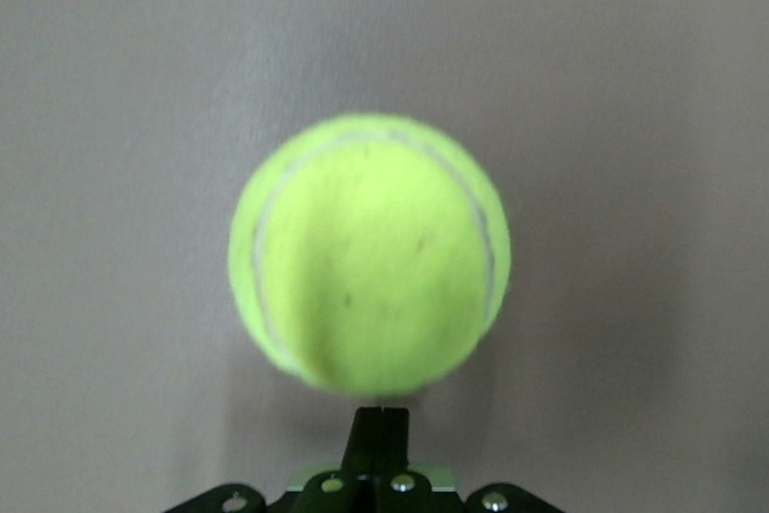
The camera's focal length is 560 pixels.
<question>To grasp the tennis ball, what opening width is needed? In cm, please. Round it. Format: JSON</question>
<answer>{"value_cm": 6}</answer>
